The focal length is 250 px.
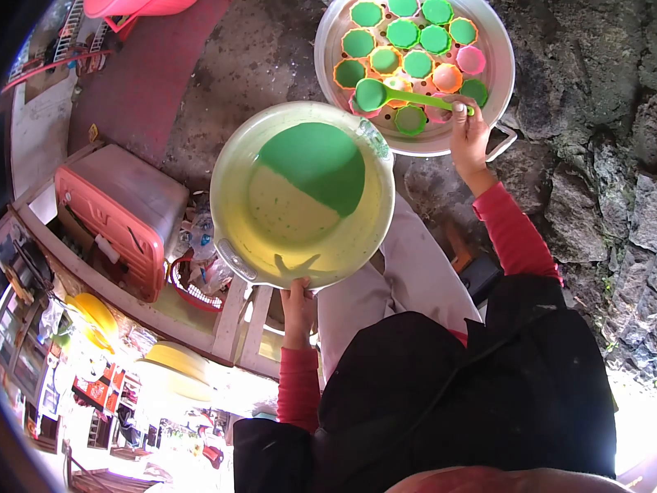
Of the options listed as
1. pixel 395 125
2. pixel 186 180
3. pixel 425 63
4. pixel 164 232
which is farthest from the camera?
pixel 186 180

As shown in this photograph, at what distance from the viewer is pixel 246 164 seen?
0.43 meters

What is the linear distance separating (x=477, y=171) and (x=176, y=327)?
853mm

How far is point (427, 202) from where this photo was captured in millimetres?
1070

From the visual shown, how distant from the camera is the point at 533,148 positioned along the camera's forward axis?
557 millimetres

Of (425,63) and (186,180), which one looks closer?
(425,63)

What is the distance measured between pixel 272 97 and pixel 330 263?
728 mm

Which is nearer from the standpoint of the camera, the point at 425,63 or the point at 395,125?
the point at 425,63

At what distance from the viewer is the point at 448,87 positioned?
1.346ft

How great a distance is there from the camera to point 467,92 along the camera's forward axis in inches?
15.56

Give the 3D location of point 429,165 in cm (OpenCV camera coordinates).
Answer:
(41.8, -34.1, 96.5)

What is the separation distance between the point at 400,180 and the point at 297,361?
868 millimetres

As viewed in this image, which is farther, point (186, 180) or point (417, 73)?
point (186, 180)

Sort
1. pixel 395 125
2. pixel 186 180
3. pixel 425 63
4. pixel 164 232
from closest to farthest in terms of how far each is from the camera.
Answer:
1. pixel 425 63
2. pixel 395 125
3. pixel 164 232
4. pixel 186 180

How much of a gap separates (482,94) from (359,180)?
34.2 centimetres

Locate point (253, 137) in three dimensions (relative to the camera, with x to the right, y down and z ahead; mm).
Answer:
(-132, -182, 389)

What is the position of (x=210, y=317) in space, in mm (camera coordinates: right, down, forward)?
(-672, 397, 1278)

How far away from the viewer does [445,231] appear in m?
1.07

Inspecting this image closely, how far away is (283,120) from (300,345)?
380 millimetres

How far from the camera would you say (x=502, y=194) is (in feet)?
1.00

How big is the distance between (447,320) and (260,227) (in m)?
0.40

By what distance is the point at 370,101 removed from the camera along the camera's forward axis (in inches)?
15.96

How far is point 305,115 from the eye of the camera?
0.39m
